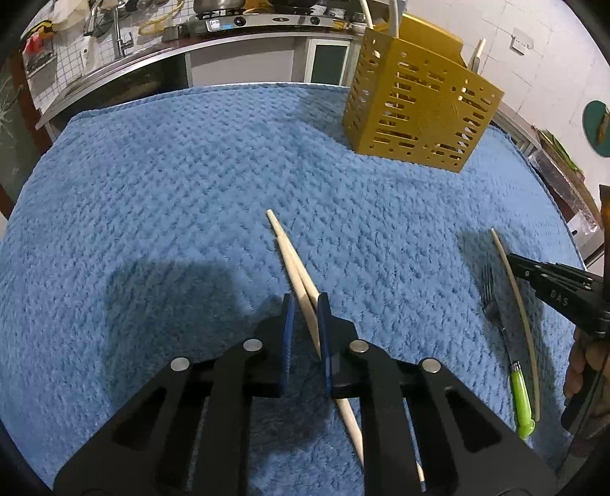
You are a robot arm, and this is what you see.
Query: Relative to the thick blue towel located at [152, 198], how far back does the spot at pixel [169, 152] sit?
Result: 1.2 in
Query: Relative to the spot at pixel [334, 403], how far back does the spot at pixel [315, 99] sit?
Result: 7.1 in
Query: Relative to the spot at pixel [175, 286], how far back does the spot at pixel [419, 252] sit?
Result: 1.6 in
